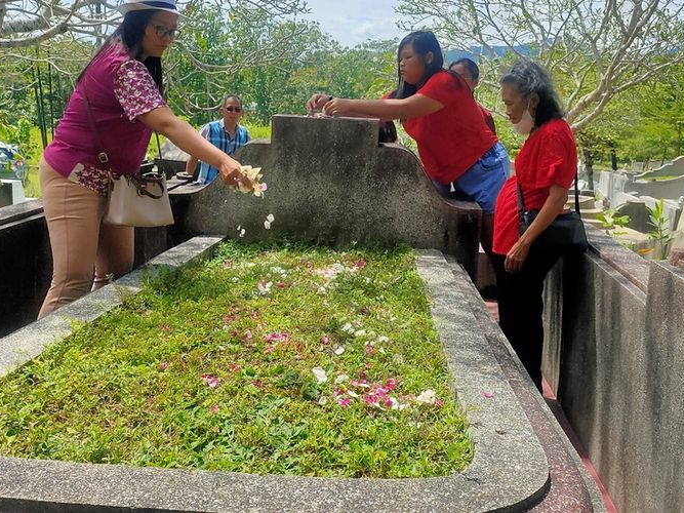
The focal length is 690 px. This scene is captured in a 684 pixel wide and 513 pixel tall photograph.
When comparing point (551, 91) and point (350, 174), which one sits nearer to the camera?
point (551, 91)

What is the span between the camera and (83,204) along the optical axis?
133 inches

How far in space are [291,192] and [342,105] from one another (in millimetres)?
752

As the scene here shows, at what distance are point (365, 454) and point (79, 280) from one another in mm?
2057

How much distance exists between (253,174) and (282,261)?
1.50 m

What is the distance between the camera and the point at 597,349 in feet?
11.2

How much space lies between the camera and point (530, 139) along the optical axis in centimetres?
342

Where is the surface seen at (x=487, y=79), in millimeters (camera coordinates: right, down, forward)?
(2337, -2838, 11046)

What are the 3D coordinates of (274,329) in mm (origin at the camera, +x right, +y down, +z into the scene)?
(-299, 325, 3072)

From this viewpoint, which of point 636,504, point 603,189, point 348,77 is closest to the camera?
point 636,504

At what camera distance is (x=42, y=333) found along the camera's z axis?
2780 millimetres

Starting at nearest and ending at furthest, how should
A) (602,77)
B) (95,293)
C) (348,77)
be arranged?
(95,293), (602,77), (348,77)

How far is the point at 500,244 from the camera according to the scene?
3734mm

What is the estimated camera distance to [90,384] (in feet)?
7.93

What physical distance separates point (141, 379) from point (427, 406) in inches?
40.0

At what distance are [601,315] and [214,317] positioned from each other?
187 centimetres

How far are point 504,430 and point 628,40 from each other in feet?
26.1

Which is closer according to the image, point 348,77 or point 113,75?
point 113,75

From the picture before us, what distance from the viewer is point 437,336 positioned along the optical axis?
294cm

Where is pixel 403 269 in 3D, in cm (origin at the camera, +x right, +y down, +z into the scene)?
(38, 8, 423)

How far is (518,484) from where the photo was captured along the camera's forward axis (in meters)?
1.72

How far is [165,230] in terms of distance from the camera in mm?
5135

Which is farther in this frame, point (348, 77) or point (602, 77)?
point (348, 77)
